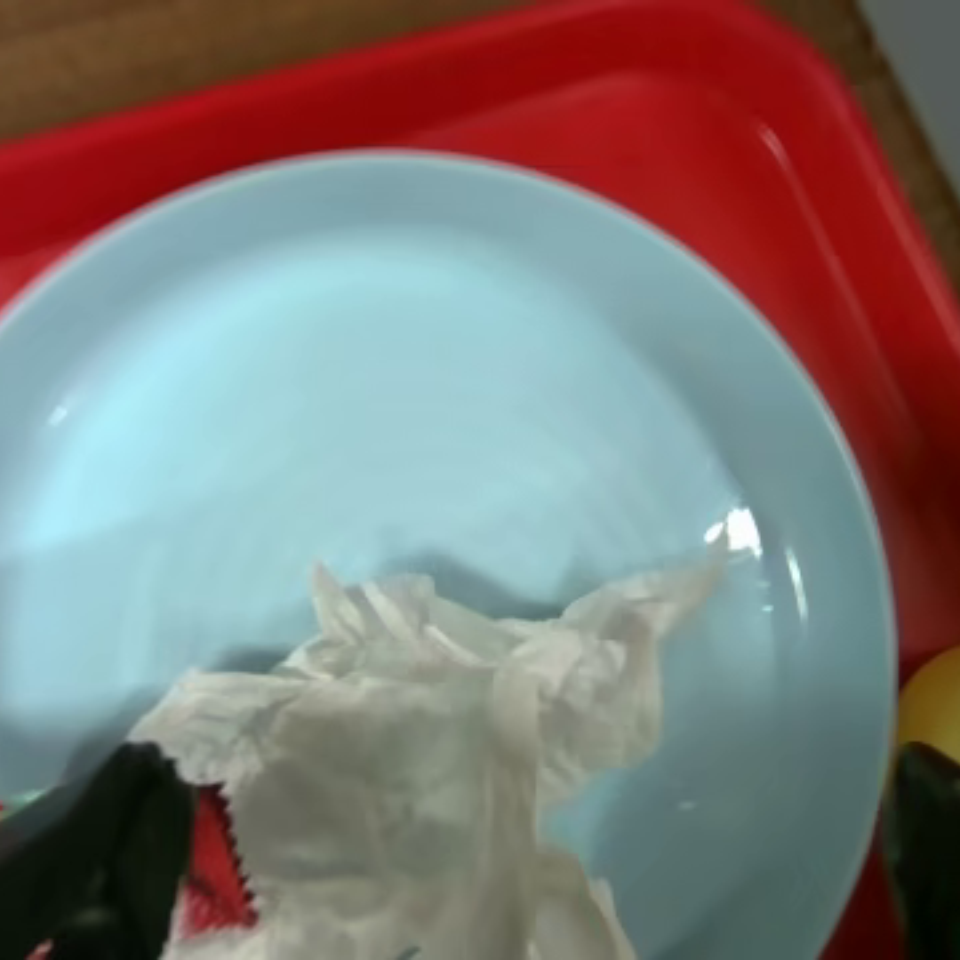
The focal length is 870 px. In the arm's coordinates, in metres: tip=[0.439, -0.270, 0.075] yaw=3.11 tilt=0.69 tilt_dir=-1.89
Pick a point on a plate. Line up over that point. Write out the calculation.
Plate: at (380, 364)
Where the gripper would land: (455, 742)
Gap right in the image ≈ -0.015 m
Gap up in the image ≈ 0.074 m
Image right, in the arm's axes = (cos(yaw), sin(yaw)) = (cos(3.11), sin(3.11)) = (-1.000, 0.032)
Image up, in the arm's axes = (-sin(yaw), cos(yaw)) = (-0.032, -1.000)
Move = gap right × image right + gap up × image up = -0.015 × (-1.000, 0.032) + 0.074 × (-0.032, -1.000) = (0.013, -0.074) m
New position = tip + move = (0.439, -0.270) + (0.013, -0.074) = (0.452, -0.344) m
Length of the move = √(0.013² + (-0.074)²) = 0.075 m
Lined up before moving (within 0.02 m)? 0.075 ≥ 0.02, so no
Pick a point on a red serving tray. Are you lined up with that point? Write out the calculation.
Red serving tray: at (657, 97)
Where the gripper would land: (455, 742)
Gap right in the image ≈ 0.046 m
Gap up in the image ≈ 0.147 m
Image right, in the arm's axes = (cos(yaw), sin(yaw)) = (cos(3.11), sin(3.11)) = (-1.000, 0.032)
Image up, in the arm's axes = (-sin(yaw), cos(yaw)) = (-0.032, -1.000)
Move = gap right × image right + gap up × image up = 0.046 × (-1.000, 0.032) + 0.147 × (-0.032, -1.000) = (-0.051, -0.146) m
New position = tip + move = (0.439, -0.270) + (-0.051, -0.146) = (0.388, -0.416) m
Length of the move = √((-0.051)² + (-0.146)²) = 0.155 m
Lined up (within 0.02 m)? 0.155 ≥ 0.02, so no
